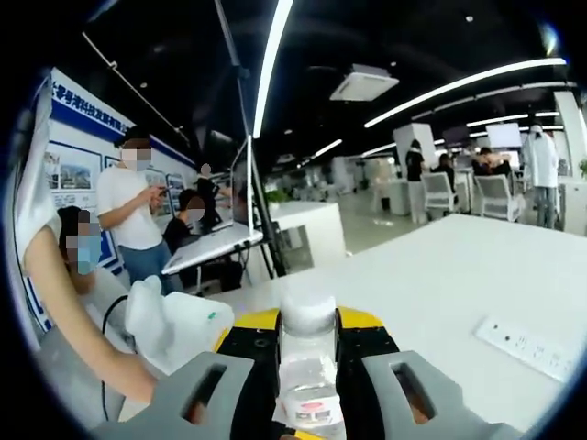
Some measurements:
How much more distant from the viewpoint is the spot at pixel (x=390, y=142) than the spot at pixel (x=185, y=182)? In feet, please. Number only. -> 3.1
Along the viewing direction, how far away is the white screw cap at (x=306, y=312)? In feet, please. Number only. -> 0.3
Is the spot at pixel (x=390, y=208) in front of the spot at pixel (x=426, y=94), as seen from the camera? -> Nope.
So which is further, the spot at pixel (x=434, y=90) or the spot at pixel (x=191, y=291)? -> spot at pixel (x=434, y=90)
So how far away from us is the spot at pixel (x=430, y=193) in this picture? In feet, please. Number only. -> 8.0
